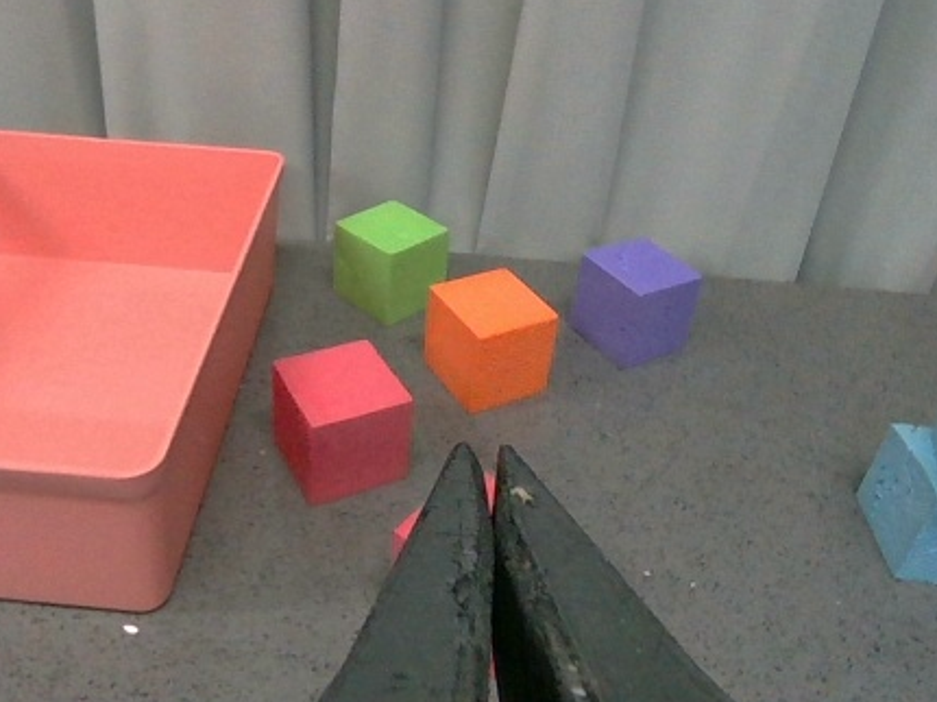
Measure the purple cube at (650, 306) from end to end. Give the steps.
True size ≈ 8.2 cm
Endpoints: (575, 290), (692, 315)
Apparent size = √((692 - 575)² + (315 - 290)²) = 120 px
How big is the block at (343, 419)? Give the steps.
True size ≈ 8.1 cm
Endpoints: (326, 350), (362, 492)
Apparent size = √((362 - 326)² + (492 - 350)²) = 146 px
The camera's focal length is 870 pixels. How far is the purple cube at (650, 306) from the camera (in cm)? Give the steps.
Depth = focal length × true size / apparent size = 870 × 8.2 / 120 = 59.4 cm
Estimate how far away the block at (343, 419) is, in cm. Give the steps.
Depth = focal length × true size / apparent size = 870 × 8.1 / 146 = 48.3 cm
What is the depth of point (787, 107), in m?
0.630
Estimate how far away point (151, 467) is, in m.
0.354
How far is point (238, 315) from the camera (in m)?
0.508
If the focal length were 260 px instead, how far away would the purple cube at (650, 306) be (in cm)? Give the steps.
Depth = focal length × true size / apparent size = 260 × 8.2 / 120 = 17.8 cm
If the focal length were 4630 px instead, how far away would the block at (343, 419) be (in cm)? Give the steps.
Depth = focal length × true size / apparent size = 4630 × 8.1 / 146 = 256.9 cm
